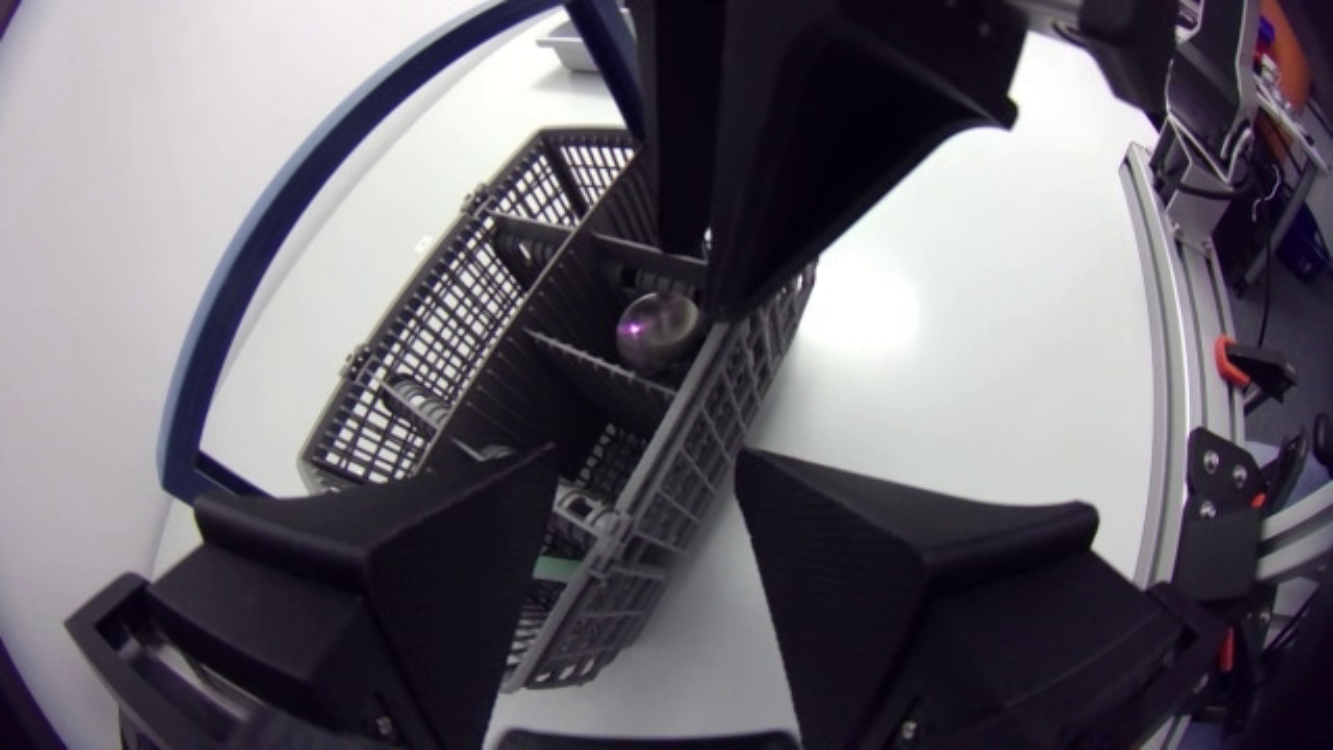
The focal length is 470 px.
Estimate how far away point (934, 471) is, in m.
0.205
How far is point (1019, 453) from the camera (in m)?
0.193
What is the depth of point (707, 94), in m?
0.113
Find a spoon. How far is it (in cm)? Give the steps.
Position in the image: (657, 330)
Edge pixels: (641, 296), (675, 363)
Size in pixels = sqrt((675 - 641)^2 + (363 - 296)^2) = 75 px
True size: about 2.3 cm
Distance from the camera = focal length * true size / size in pixels = 470 * 2.3 / 75 = 14.4 cm
